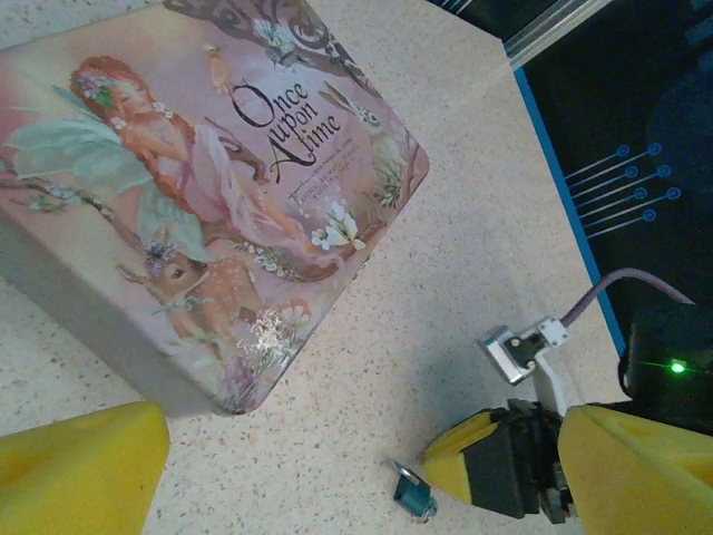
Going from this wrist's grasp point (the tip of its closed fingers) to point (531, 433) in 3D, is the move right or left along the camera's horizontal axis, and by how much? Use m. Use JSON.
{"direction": "right", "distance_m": 0.120}

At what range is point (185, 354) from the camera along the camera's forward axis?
0.181 m

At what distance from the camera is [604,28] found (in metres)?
0.696

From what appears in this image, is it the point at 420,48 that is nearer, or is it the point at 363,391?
the point at 363,391

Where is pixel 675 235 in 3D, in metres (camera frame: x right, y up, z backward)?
(0.474, 0.046, -0.637)

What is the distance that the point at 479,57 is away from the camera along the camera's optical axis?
26.56 inches

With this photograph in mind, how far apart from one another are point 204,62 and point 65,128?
8.5 centimetres

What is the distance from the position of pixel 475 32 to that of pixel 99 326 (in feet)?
2.347

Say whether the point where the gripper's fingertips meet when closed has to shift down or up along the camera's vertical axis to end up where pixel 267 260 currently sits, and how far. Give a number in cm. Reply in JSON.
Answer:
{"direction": "up", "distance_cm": 3.8}

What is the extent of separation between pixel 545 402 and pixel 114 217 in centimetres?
30.1

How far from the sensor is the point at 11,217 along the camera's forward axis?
0.517 ft

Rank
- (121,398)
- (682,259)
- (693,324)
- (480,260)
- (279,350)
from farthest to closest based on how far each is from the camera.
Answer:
(682,259) > (480,260) > (693,324) > (121,398) > (279,350)

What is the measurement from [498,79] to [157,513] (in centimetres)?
71.8

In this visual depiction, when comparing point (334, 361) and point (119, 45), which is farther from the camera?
point (334, 361)

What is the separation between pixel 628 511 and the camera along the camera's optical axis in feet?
0.230

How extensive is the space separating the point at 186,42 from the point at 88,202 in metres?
0.110

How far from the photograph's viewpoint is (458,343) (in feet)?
1.394

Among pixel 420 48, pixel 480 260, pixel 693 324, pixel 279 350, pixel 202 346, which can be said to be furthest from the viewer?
pixel 420 48

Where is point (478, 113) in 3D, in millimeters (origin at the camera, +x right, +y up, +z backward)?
(172, 217, -610)

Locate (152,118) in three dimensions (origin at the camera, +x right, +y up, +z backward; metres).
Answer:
(-0.097, 0.070, -0.205)

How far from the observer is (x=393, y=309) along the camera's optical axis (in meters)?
0.384

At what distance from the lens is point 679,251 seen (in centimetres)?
63.5

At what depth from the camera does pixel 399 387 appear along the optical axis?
0.360 meters

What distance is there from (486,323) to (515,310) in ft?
0.212

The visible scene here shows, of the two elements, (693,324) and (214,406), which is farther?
(693,324)

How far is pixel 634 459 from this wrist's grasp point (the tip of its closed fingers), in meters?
0.050

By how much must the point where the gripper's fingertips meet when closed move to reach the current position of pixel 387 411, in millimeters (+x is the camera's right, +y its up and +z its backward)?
(23, -81, -251)
